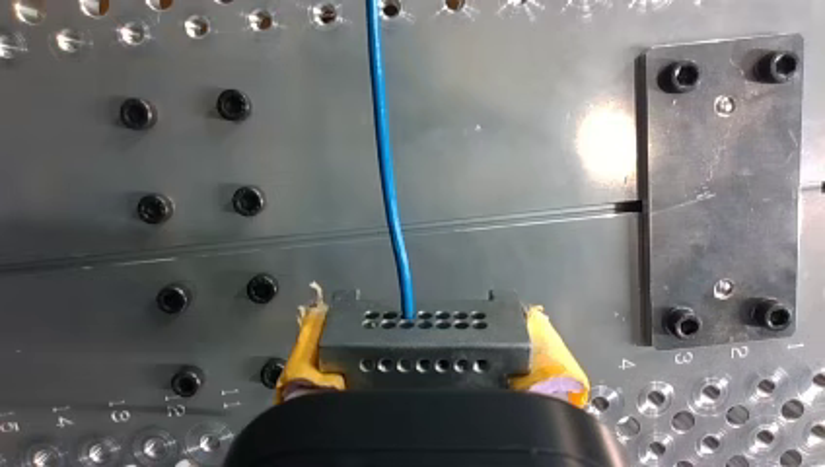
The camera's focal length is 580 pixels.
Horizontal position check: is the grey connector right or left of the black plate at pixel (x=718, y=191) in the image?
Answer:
Left.
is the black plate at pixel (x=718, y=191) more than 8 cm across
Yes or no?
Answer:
No.
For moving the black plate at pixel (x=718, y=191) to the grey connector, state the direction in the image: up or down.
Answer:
Down.
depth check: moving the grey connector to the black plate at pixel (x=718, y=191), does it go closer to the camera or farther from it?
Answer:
Farther.
